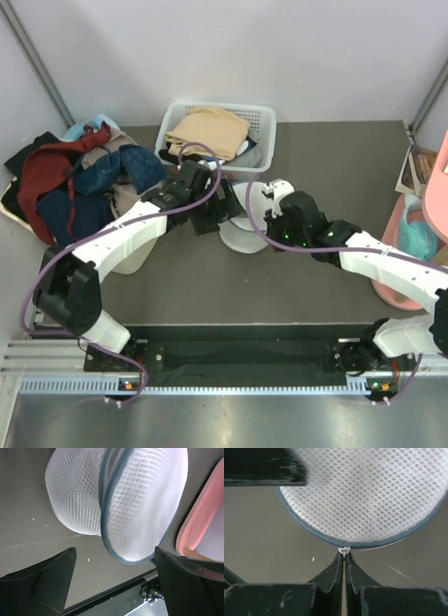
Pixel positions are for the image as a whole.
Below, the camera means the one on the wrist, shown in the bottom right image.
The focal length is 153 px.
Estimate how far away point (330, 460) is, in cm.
12.9
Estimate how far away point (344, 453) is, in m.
0.127
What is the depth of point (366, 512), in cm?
13.2
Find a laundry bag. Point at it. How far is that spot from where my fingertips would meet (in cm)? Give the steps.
Where the fingertips would meet: pixel (344, 554), depth ≈ 14.9 cm
Laundry bag: pixel (367, 490), depth ≈ 12.9 cm
Forward = object depth - fingertip depth = 12.9 - 14.9 = -2.0 cm
Right of the fingertips ≈ 2.0 cm
Down from the fingertips ≈ -5.7 cm
Total distance = sqrt(forward^2 + right^2 + down^2) = sqrt((-2.0)^2 + 2.0^2 + (-5.7)^2) = 6.4 cm
